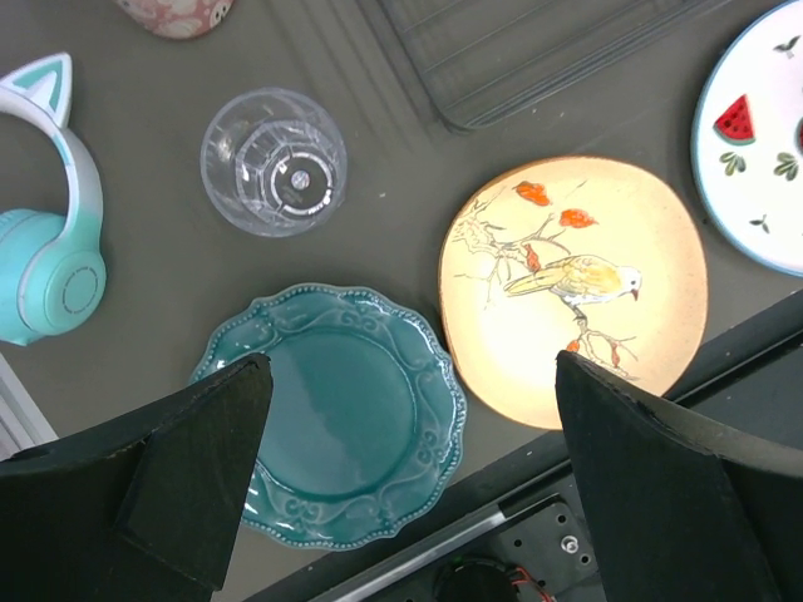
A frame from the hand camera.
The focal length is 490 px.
How far is it, along the gripper's heading, from the fingertips to the pink mug?
0.267m
The pink mug - right of the hand or not? (Y/N)
N
Quick check: the teal scalloped plate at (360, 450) or the dish rack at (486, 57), which is closer to the claw?
the teal scalloped plate
How far away along the pointing direction is the teal cat-ear headphones from the gripper fingertips?
0.132m
what sideways move puts the gripper in line with the teal cat-ear headphones?
left: 0.227m
